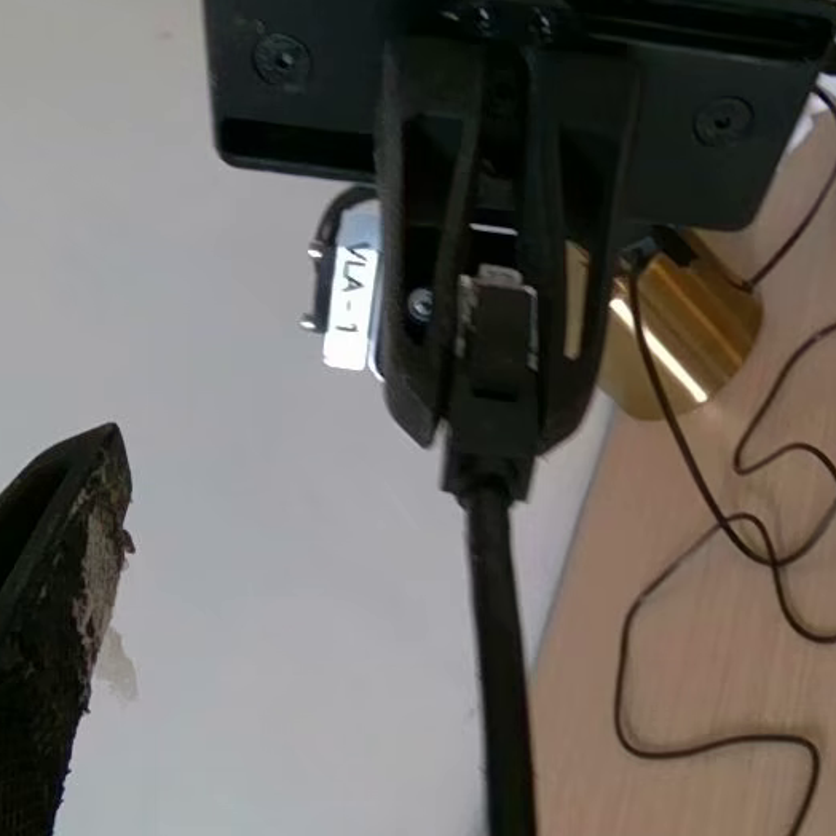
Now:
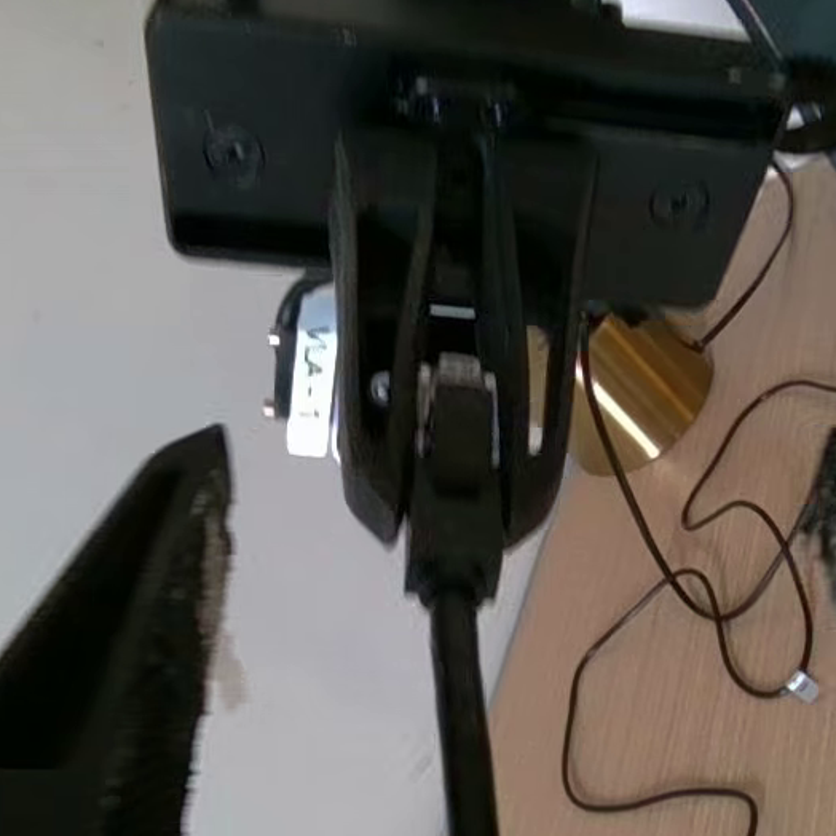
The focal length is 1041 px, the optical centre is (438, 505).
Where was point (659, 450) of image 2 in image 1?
[707, 394]
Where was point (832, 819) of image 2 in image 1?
out of view
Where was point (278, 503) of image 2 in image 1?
[324, 450]
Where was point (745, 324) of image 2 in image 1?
[797, 262]
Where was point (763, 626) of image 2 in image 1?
[821, 570]
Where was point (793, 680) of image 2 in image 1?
out of view
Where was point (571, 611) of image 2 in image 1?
[619, 558]
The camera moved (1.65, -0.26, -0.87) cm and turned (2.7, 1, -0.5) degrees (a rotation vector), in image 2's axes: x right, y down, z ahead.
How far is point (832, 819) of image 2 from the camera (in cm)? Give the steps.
In image 1: out of view, so can't triangulate
Estimated depth ~ 43.5 cm
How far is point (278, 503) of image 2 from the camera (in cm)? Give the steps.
In image 1: (324, 450)
Lens distortion: small
With the camera's turn undone = (324, 450) rotated by (-2.7, -1, 0.5) degrees = (306, 498)
Parallax in x = 306 - 278 = 28 px
Pixels from centre = 306 - 438 = -132 px
Depth = (focal length * move right - pixels from centre * move ahead) / parallax = (1041 * 1.65 - (-132) * (-0.87)) / 28 = (1717.65 - 114.84) / 28 = 1602.81 / 28 = 57.2 cm
